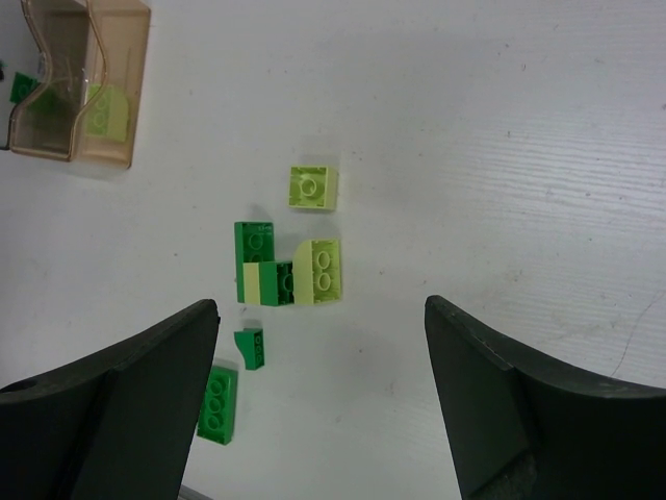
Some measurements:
<question>Estimate the distance from the camera to the spot at column 390, row 410. Report lengths in cm. Return JSON.</question>
<answer>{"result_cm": 30.9}</answer>
<question>What's the distance between the spot at column 365, row 263 and the spot at column 300, row 150, in cm? Return JSON.</question>
<answer>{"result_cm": 10.4}</answer>
<question>Find which of the spot at column 325, row 117 and the spot at column 541, row 333 lies farther from the camera. Return JSON.</question>
<answer>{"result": "spot at column 325, row 117"}</answer>
<question>How far back from the lens is the spot at column 365, row 263, in cm? Return JSON.</question>
<answer>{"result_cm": 31.2}</answer>
<question>I need to know which of the spot at column 264, row 358 and the spot at column 18, row 81 is farther from the camera. Return JSON.</question>
<answer>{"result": "spot at column 18, row 81"}</answer>
<question>Checking: how far is the spot at column 300, row 150 from my camera right now, in cm? Return JSON.</question>
<answer>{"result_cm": 32.9}</answer>
